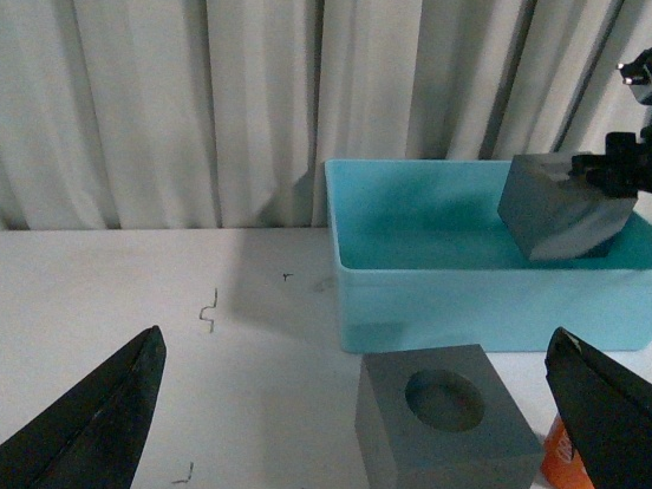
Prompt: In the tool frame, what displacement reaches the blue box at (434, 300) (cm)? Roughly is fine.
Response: 10 cm right; 18 cm down; 24 cm forward

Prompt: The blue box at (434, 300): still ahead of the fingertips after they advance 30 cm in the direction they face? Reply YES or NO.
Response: NO

